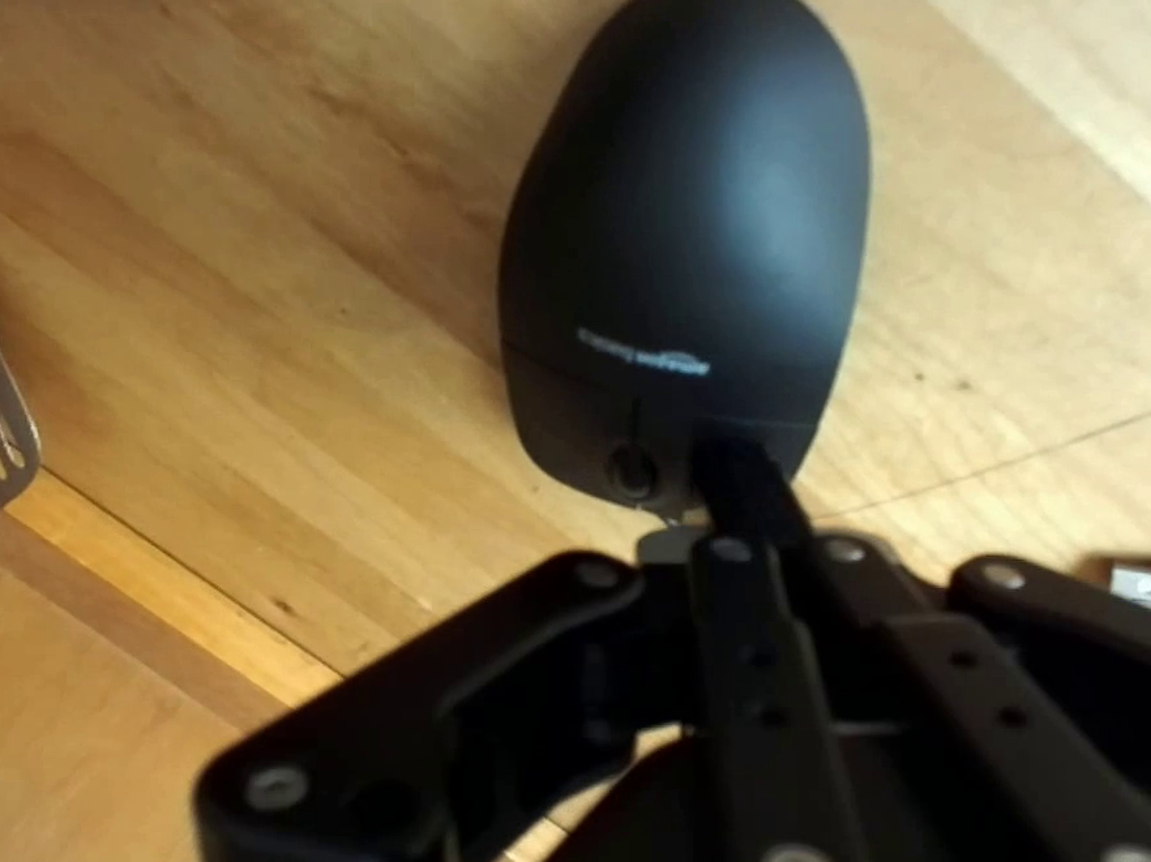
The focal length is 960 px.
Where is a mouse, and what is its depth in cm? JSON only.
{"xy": [690, 196], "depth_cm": 14.1}
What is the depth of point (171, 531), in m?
0.309
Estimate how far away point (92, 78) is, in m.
0.204
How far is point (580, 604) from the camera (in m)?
0.113
